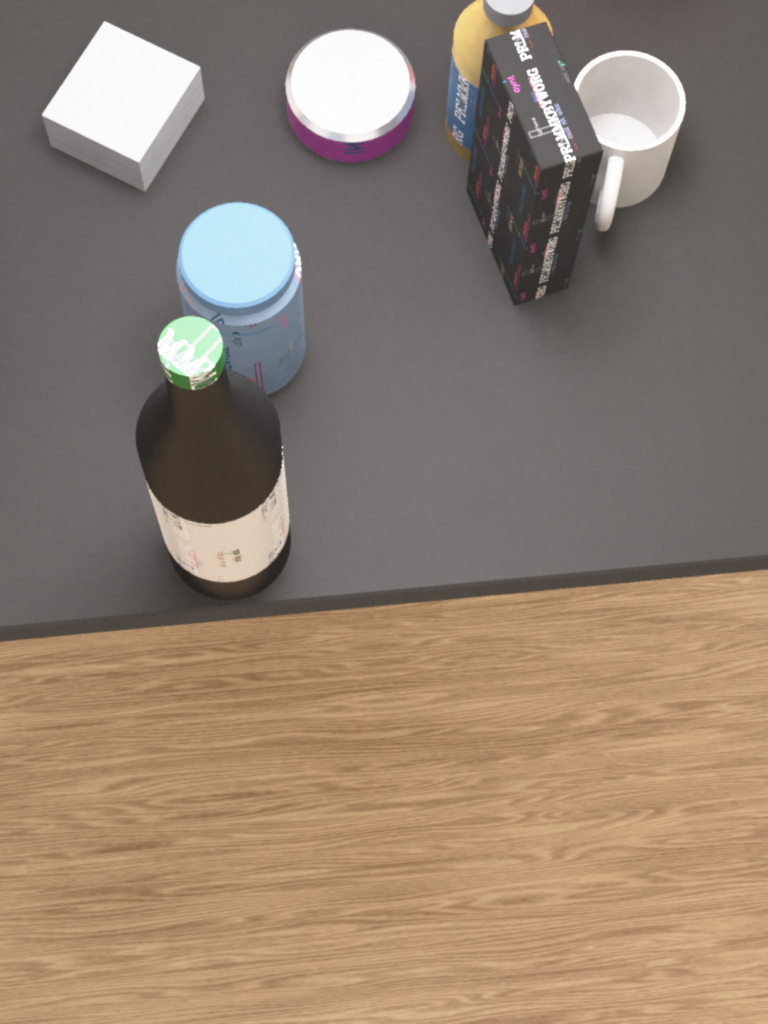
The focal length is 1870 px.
Input: At what distance from the camera does the can located at 350,95 appear?
1) 121.5 centimetres
2) 263.8 centimetres
Output: 1) 121.5 centimetres
Input: depth from camera for the box located at 531,162
1) 680.2 centimetres
2) 105.1 centimetres
3) 195.9 centimetres
4) 365.0 centimetres
Output: 2) 105.1 centimetres
Input: Estimate how far from the lens the mug located at 630,116 is.
1) 124.9 centimetres
2) 229.7 centimetres
Output: 1) 124.9 centimetres
Input: distance camera the surface at 580,90
1) 119.3 centimetres
2) 183.3 centimetres
Output: 1) 119.3 centimetres
Input: how far away is the surface at 220,593 from the camera in this shot
1) 112.9 centimetres
2) 212.6 centimetres
Output: 1) 112.9 centimetres
